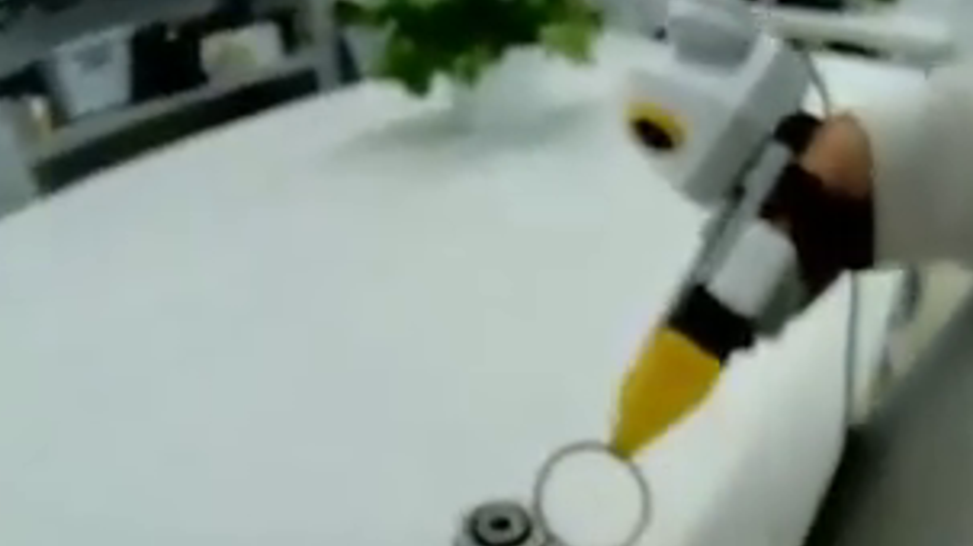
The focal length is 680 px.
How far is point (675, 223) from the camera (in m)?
0.639
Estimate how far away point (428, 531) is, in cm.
33.1
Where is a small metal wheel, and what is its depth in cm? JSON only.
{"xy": [502, 544], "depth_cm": 29.6}
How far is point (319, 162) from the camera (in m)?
0.920
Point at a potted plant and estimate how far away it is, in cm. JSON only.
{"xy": [457, 8], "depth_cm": 83.3}
